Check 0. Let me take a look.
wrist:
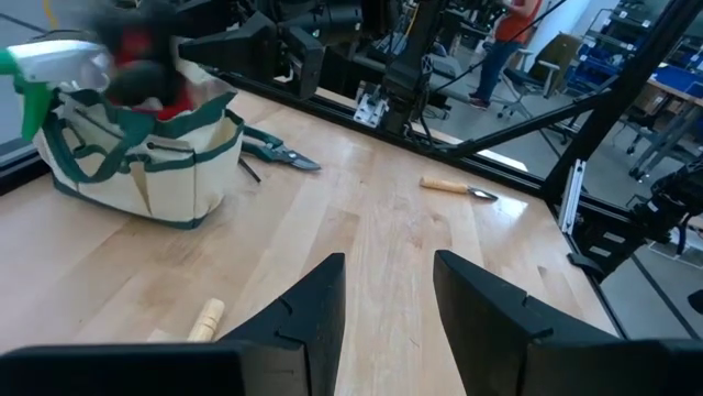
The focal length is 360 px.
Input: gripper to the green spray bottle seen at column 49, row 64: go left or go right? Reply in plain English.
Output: Compared with the jaws, the green spray bottle seen at column 49, row 64 is off to the left.
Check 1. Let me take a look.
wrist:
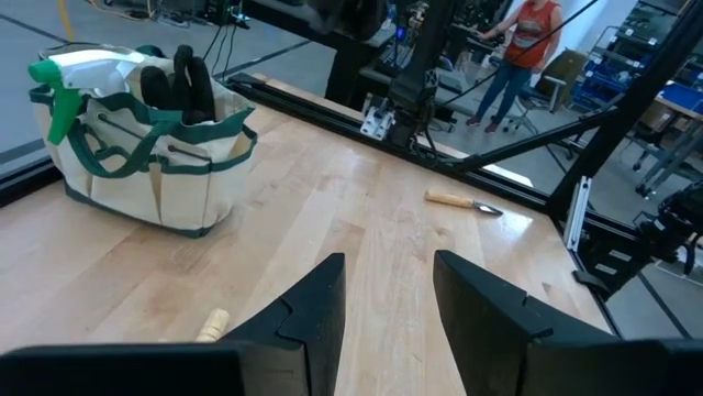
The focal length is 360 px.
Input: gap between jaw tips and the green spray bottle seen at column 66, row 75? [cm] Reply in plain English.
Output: The distance from the fingertips to the green spray bottle seen at column 66, row 75 is 30.0 centimeters.
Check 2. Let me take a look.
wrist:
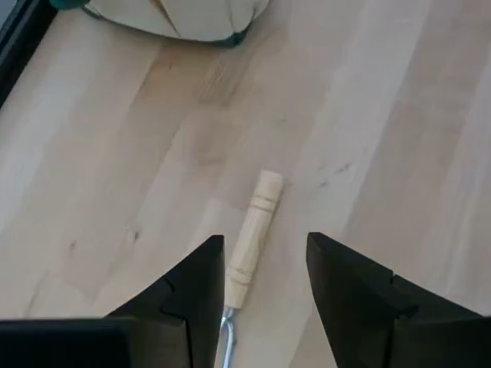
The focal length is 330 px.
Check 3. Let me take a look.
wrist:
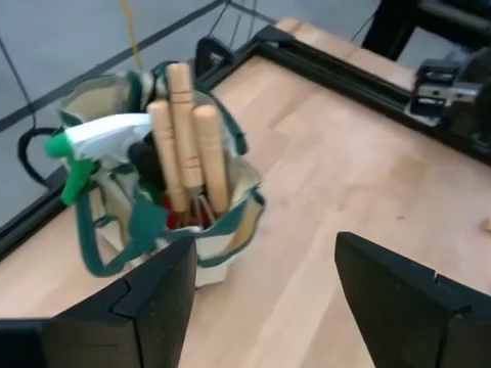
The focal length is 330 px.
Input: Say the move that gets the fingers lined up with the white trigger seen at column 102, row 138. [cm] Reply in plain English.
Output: Pointing the fingers straight at the white trigger seen at column 102, row 138 calls for a shift of 10.5 centimeters left and 0.7 centimeters up.
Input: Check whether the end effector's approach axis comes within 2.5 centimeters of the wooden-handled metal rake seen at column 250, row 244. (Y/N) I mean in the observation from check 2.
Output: N
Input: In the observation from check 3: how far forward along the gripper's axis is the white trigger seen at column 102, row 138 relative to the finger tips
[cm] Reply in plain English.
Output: Projected onto the approach axis, the distance from the fingertips to the white trigger seen at column 102, row 138 comes to 14.0 centimeters.
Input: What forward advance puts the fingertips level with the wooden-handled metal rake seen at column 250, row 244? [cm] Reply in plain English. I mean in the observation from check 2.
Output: For the fingertips to be even with the wooden-handled metal rake seen at column 250, row 244, the arm must advance 9.8 centimeters.
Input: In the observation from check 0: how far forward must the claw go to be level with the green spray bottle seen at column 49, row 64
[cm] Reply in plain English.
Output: For the fingertips to be even with the green spray bottle seen at column 49, row 64, the arm must advance 17.5 centimeters.
